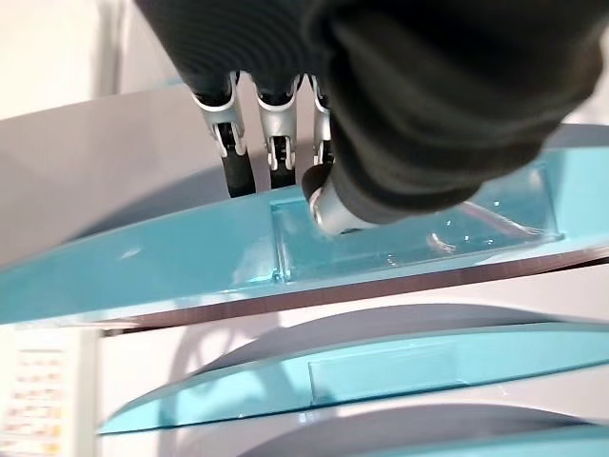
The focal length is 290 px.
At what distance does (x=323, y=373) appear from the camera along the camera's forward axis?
0.181 meters

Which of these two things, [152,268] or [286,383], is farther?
[286,383]

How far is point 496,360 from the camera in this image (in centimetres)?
17.5

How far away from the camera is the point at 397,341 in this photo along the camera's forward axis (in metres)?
0.178

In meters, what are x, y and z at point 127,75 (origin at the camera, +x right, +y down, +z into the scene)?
(-0.182, -0.186, 0.314)

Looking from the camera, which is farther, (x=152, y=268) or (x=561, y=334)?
(x=561, y=334)

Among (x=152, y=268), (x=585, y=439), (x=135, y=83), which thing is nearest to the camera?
(x=152, y=268)

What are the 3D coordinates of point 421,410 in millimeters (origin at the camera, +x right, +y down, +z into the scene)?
(75, 98, 181)

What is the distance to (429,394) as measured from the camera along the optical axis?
0.179 meters

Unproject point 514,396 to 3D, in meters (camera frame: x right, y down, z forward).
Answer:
(0.129, 0.087, 0.177)

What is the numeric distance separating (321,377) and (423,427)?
68 mm

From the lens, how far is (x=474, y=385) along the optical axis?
0.178m

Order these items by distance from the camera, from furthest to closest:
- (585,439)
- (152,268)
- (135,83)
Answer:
(135,83) → (585,439) → (152,268)

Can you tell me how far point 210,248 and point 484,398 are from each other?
185 mm

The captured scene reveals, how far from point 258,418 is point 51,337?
17.3cm

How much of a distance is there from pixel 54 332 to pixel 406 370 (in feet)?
0.845

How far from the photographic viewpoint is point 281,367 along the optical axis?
18.3cm

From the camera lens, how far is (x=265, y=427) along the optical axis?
0.185 metres

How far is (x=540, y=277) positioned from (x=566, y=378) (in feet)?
0.202

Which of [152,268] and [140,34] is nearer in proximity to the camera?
[152,268]

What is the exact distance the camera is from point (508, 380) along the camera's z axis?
17.7 cm

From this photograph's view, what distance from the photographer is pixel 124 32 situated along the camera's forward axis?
33.8 centimetres

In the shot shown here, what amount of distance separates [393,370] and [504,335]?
68mm
